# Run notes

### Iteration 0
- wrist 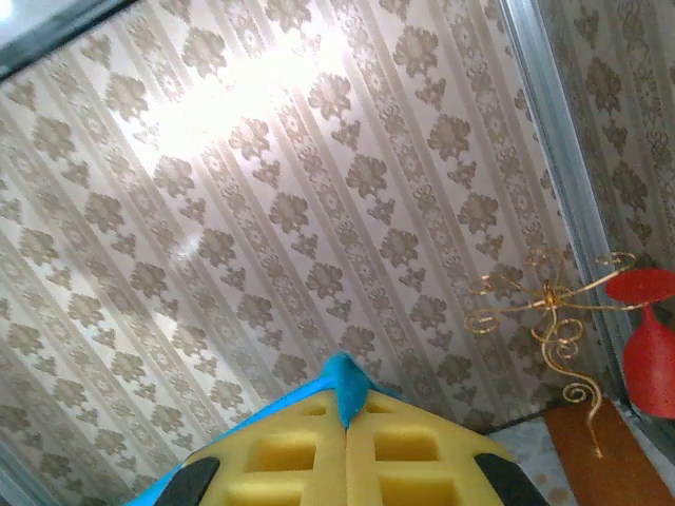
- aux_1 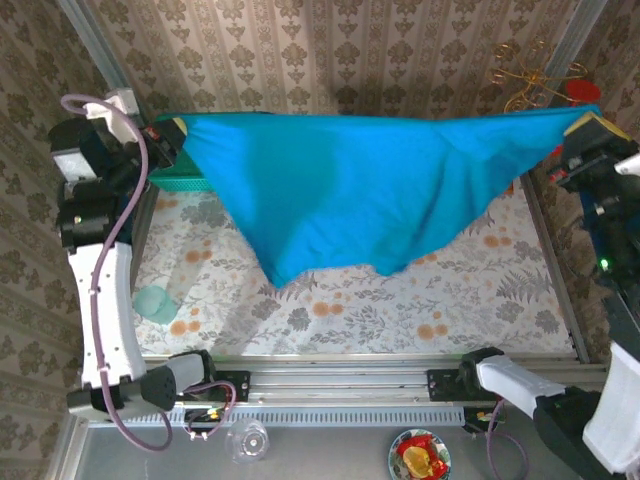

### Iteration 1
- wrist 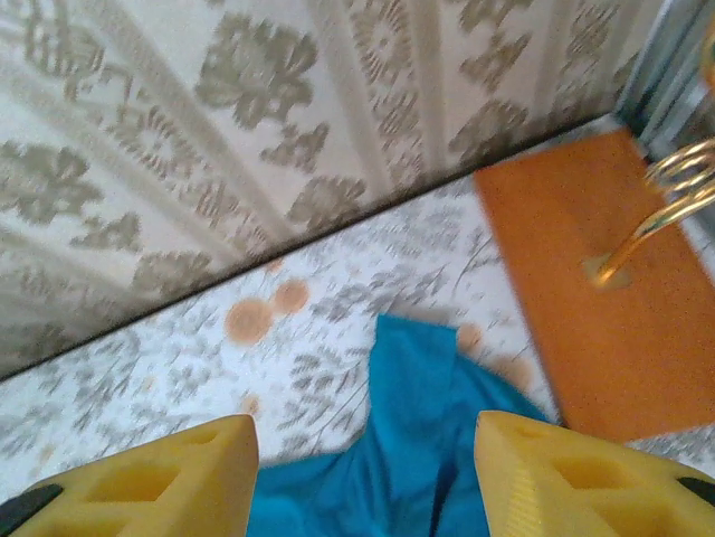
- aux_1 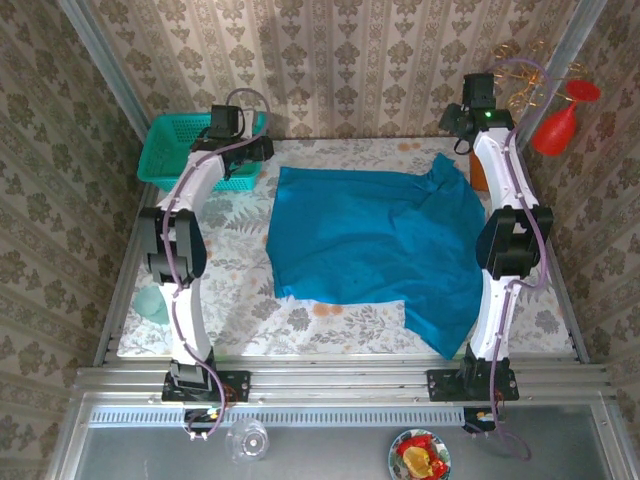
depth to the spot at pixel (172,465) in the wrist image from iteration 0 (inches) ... 34
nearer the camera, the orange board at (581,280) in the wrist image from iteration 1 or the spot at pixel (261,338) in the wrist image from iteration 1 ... orange board at (581,280) in the wrist image from iteration 1
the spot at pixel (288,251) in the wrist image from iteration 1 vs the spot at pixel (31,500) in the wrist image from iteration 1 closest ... spot at pixel (31,500) in the wrist image from iteration 1
